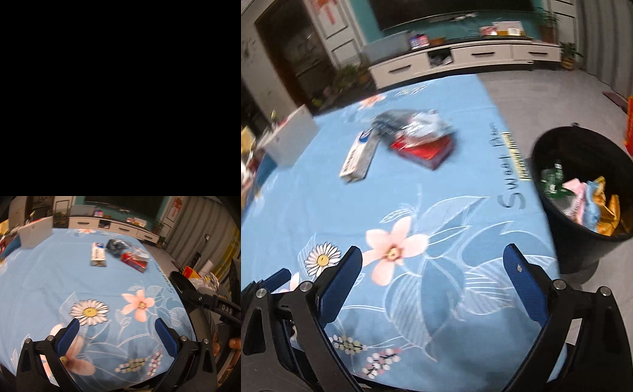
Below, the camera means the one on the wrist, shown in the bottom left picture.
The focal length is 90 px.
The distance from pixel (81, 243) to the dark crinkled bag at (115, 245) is 15 centimeters.
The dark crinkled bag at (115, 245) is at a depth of 29 centimeters.
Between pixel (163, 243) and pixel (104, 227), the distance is 171 centimeters.
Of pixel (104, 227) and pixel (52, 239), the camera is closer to pixel (52, 239).
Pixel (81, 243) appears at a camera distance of 32 centimeters.
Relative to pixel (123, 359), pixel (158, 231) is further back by 173 centimeters.
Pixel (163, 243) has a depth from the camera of 215 centimeters.
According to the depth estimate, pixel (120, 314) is 18 centimeters from the camera.
